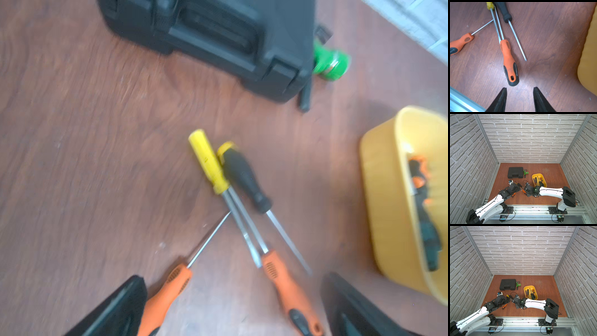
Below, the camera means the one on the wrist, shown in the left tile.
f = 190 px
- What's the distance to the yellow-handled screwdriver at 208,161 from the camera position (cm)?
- 20.9cm
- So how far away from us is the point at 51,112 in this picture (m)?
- 0.192m
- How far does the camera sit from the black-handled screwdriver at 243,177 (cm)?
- 21.1cm
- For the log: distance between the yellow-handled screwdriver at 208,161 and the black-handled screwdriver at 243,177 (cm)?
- 4.2cm
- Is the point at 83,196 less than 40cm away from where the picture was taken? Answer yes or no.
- Yes
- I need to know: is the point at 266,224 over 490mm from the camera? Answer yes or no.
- No
